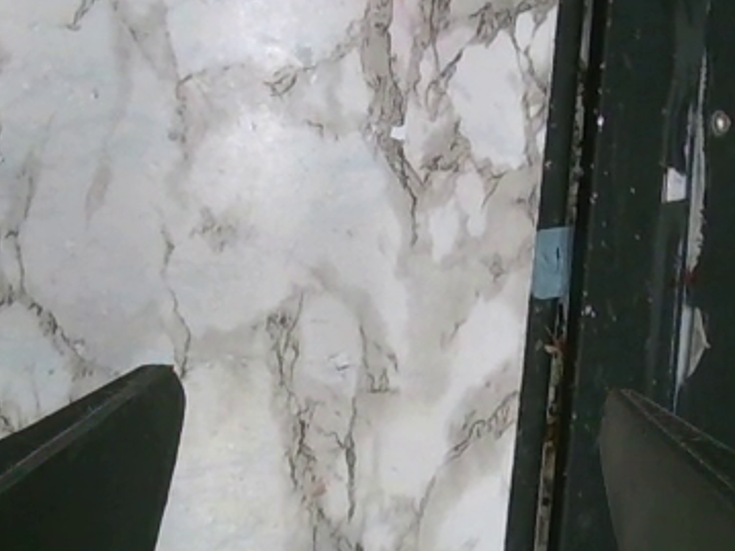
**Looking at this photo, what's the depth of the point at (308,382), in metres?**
Close to 0.305 metres.

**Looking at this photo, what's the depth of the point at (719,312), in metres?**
Close to 0.399 metres.

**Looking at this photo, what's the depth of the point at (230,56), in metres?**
Close to 0.296 metres.

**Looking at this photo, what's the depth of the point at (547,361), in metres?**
Close to 0.363 metres.

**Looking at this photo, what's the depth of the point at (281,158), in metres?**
Close to 0.303 metres.

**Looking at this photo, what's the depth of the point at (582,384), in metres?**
Close to 0.364 metres.

